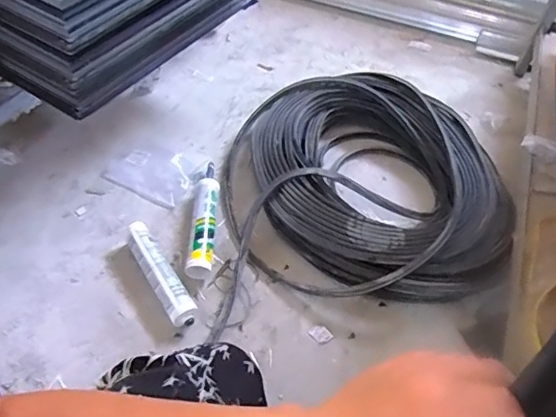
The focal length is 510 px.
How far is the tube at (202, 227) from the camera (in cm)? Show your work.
Endpoints: (207, 161), (198, 279)
True span ~ 24.1 cm
Apparent span = sqrt((207 - 198)**2 + (279 - 161)**2) = 118 px
Distance = focal length * true span / apparent span = 510 * 24.1 / 118 = 104.2 cm
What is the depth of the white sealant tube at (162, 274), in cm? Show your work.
Endpoints: (130, 224), (190, 325)
True span ~ 21.7 cm
Apparent span = sqrt((190 - 130)**2 + (325 - 224)**2) = 117 px
Distance = focal length * true span / apparent span = 510 * 21.7 / 117 = 94.6 cm
